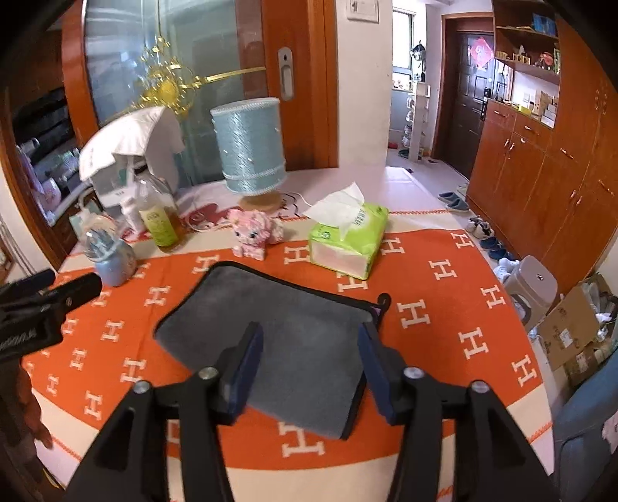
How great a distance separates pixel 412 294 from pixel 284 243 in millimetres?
247

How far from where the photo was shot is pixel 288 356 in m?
0.280

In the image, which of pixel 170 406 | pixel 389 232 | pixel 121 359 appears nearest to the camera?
pixel 170 406

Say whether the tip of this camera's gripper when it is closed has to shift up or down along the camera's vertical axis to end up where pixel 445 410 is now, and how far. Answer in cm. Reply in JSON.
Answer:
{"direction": "down", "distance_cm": 1.7}

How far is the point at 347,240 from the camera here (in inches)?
13.58

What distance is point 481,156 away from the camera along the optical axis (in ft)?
4.799

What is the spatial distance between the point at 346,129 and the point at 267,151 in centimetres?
32.7

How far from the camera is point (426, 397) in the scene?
6.3 centimetres

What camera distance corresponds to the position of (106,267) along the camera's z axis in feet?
1.127

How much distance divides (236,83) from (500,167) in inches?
74.58

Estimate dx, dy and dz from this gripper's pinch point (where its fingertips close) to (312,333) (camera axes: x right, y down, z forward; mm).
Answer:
(2, 53, 174)

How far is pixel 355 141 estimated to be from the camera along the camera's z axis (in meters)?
0.634

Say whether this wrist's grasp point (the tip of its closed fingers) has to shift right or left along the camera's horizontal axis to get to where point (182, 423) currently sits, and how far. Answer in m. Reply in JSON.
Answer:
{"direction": "left", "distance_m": 0.039}

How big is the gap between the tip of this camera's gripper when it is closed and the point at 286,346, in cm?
17.9

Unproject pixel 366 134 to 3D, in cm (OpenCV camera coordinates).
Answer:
(16.9, -39.2, 61.7)

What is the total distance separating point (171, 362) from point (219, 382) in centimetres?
28.3

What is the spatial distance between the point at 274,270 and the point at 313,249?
0.076 meters

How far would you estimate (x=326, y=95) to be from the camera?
52.4 centimetres

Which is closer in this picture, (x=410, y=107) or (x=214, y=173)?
(x=214, y=173)

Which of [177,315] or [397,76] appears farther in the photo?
[397,76]

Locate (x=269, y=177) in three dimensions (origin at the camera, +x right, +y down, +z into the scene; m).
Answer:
(-0.079, -0.173, 0.439)

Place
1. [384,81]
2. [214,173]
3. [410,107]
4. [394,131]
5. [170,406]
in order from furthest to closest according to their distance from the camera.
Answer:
[394,131], [410,107], [214,173], [384,81], [170,406]

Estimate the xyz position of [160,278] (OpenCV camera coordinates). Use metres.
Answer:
(-0.290, 0.026, 0.393)

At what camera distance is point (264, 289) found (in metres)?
0.356

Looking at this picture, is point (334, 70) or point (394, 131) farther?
point (394, 131)

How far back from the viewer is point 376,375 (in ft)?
0.284

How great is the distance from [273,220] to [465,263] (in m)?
0.369
